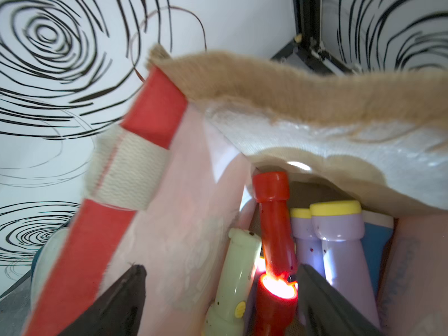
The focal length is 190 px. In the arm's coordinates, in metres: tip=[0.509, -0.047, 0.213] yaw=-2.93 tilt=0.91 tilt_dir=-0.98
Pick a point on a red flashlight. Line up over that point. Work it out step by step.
Red flashlight: pixel (270, 183)
Spot straight below the gripper: (276, 257)
Gap right in the picture ≈ 0.003 m
Gap up in the picture ≈ 0.077 m
Picture right, in the arm's axes = (cos(yaw), sin(yaw)) = (cos(-2.93), sin(-2.93)) = (-0.978, -0.210)
Picture up, in the arm's axes = (-sin(yaw), cos(yaw)) = (0.210, -0.978)
Move = gap right * picture right + gap up * picture up = 0.003 * (-0.978, -0.210) + 0.077 * (0.210, -0.978) = (0.013, -0.076) m
Goal = tip + move = (0.509, -0.047) + (0.013, -0.076) = (0.522, -0.123) m
Length of the move = sqrt(0.013^2 + (-0.076)^2) = 0.077 m
Lined up before moving (within 0.02 m)? 0.077 >= 0.02, so no
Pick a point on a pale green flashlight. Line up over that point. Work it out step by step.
Pale green flashlight: pixel (224, 321)
Spot straight below the gripper: (276, 257)
Gap right in the picture ≈ -0.058 m
Gap up in the picture ≈ -0.061 m
Picture right, in the arm's axes = (cos(yaw), sin(yaw)) = (cos(-2.93), sin(-2.93)) = (-0.978, -0.210)
Picture up, in the arm's axes = (-sin(yaw), cos(yaw)) = (0.210, -0.978)
Move = gap right * picture right + gap up * picture up = -0.058 * (-0.978, -0.210) + (-0.061) * (0.210, -0.978) = (0.044, 0.072) m
Goal = tip + move = (0.509, -0.047) + (0.044, 0.072) = (0.553, 0.025) m
Length of the move = sqrt(0.044^2 + 0.072^2) = 0.084 m
Lined up before moving (within 0.02 m)? 0.084 >= 0.02, so no
